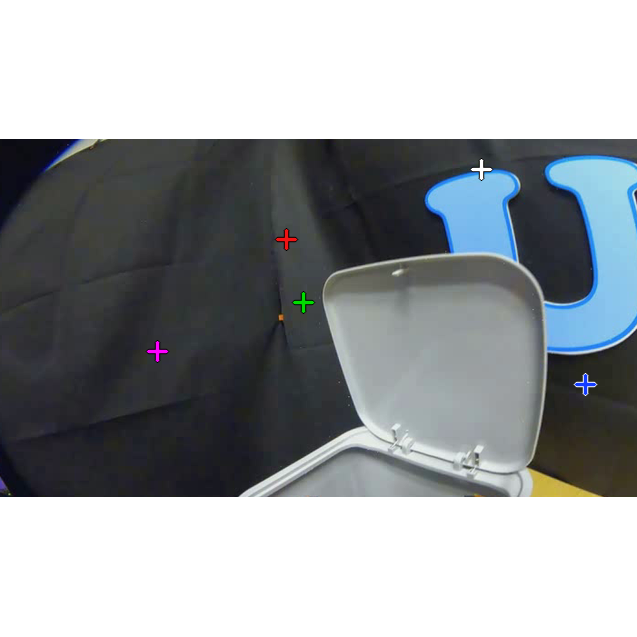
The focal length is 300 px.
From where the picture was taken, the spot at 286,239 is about 0.761 meters away.
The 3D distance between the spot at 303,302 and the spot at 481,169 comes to 0.546 meters.
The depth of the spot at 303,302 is 0.765 meters.
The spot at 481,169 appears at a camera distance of 0.356 meters.
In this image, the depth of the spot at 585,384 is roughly 0.266 meters.
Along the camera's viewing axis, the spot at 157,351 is 0.610 meters out.
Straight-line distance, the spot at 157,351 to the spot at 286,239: 0.447 meters.
